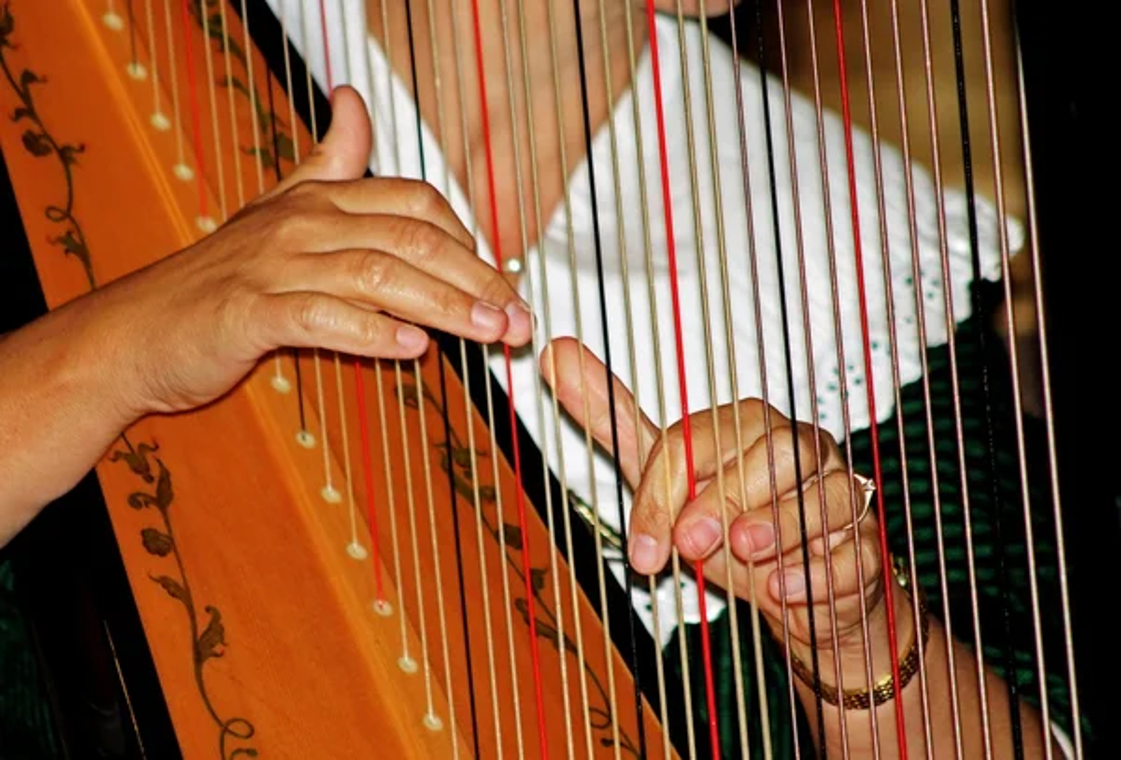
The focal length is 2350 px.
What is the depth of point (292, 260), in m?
0.999
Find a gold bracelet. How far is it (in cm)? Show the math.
Position in the image: (888, 680)
Endpoints: (836, 703), (925, 596)
Apparent span = √((925 − 836)² + (703 − 596)²) = 139 px
True span ≈ 6.0 cm
Depth = focal length × true span ÷ apparent span = 2350 × 6.0 ÷ 139 = 101.4 cm
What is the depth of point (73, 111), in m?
1.233
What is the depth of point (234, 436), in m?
1.112
